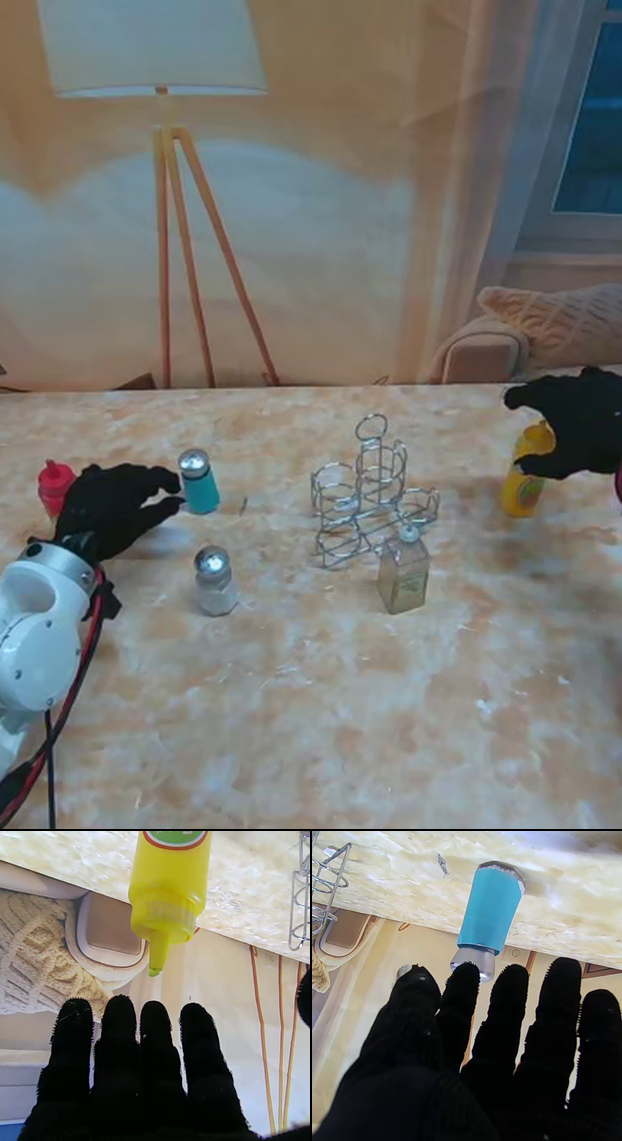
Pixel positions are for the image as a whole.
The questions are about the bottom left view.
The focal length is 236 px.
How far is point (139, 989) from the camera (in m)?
0.365
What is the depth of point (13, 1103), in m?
0.262
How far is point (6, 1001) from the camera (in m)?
0.277
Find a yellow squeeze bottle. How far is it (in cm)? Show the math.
Position in the image: (167, 887)
Edge pixels: (128, 898), (205, 906)
Size in the image = sqrt((205 - 128)^2 + (906 - 898)^2) = 77 px
Physical size ≈ 4.4 cm
Distance from the camera = focal length * physical size / size in the image = 236 * 4.4 / 77 = 13.5 cm
